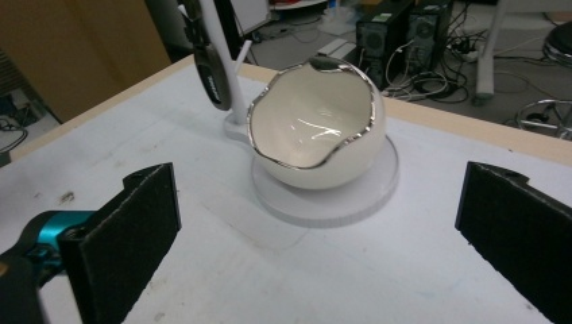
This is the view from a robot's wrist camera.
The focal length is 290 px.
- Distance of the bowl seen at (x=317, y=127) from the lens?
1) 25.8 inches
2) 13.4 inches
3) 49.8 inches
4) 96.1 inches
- 2
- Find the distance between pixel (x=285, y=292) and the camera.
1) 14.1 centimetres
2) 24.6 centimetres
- 2
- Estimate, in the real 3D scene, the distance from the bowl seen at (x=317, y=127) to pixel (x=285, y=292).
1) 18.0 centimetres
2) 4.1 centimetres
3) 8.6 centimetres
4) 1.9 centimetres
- 1
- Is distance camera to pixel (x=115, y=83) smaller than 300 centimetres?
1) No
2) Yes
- 2
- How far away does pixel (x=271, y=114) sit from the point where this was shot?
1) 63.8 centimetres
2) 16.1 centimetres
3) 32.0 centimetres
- 3
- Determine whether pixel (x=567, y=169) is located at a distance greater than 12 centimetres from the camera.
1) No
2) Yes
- 2
